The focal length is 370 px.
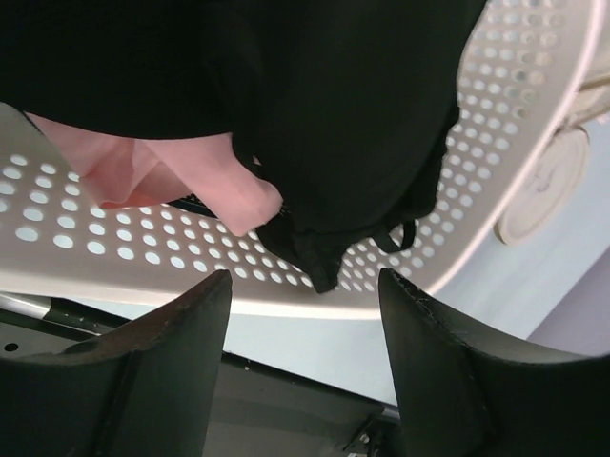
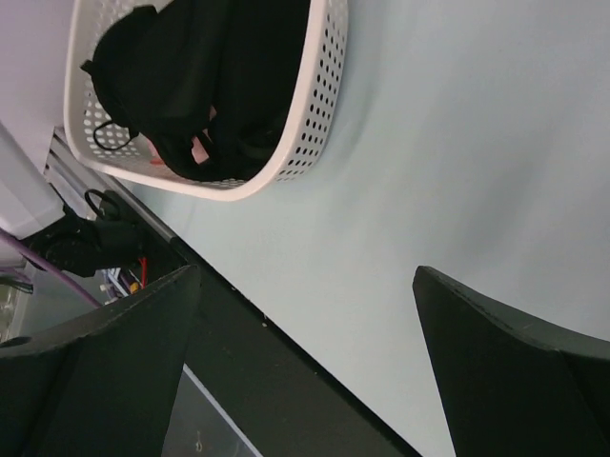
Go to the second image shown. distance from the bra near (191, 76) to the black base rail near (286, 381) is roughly 0.304 m
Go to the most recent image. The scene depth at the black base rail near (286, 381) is 0.376 m.
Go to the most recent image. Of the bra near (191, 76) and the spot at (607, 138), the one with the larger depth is the bra near (191, 76).
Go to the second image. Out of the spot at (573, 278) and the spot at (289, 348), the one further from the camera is the spot at (289, 348).
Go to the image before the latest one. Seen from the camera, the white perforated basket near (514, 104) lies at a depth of 0.258 m.
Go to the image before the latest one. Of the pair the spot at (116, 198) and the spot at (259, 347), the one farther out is the spot at (259, 347).
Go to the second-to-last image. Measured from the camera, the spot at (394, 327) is 0.123 m away.
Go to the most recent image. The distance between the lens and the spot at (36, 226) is 0.367 m.
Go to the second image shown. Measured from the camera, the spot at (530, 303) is 0.259 m away.
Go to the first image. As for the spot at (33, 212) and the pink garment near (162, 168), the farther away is the pink garment near (162, 168).
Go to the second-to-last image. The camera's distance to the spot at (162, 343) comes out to 0.078 m.
